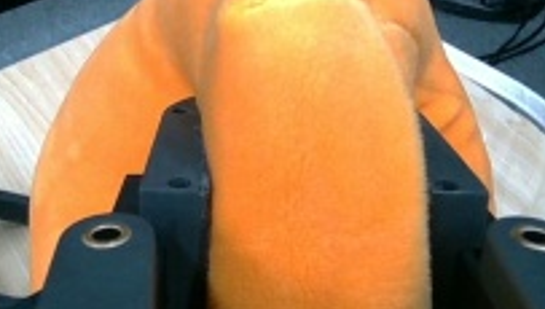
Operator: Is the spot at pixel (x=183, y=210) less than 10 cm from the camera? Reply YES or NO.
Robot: YES.
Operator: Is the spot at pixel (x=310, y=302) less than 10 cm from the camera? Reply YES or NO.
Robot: YES.
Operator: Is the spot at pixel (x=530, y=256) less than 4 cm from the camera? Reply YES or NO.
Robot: NO.
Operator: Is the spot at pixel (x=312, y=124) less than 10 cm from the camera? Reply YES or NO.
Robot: YES.
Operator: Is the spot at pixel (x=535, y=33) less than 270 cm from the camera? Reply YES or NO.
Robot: YES.
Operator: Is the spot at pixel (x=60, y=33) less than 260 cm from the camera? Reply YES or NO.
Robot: YES.
